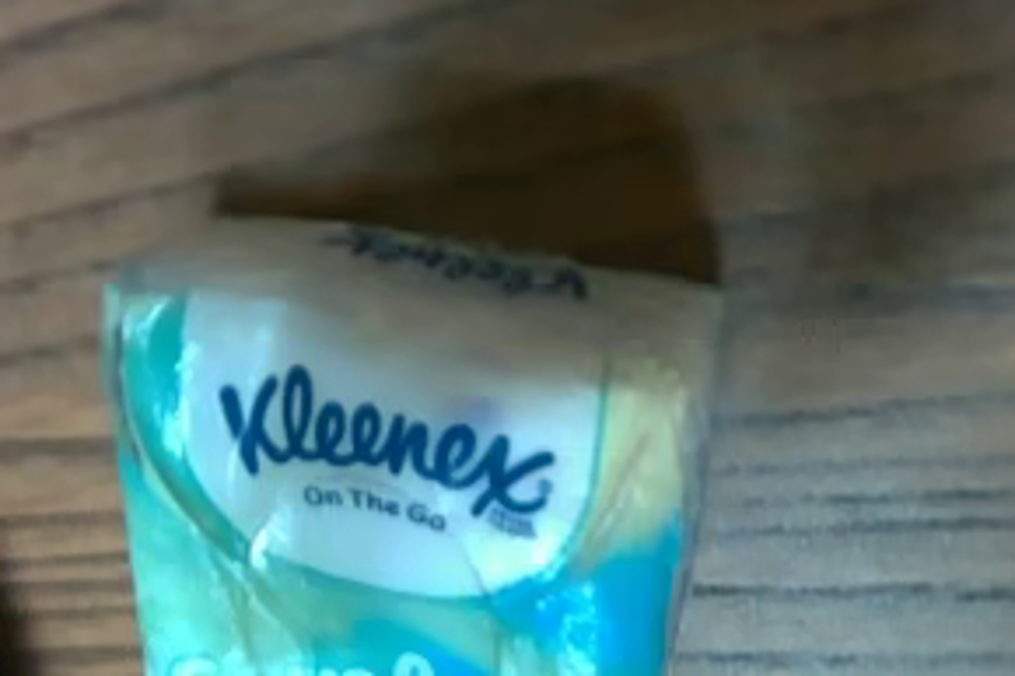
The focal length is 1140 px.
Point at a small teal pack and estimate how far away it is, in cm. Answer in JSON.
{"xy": [414, 401], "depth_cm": 9.3}
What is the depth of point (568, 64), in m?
0.10
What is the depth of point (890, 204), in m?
0.10
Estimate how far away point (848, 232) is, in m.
0.11
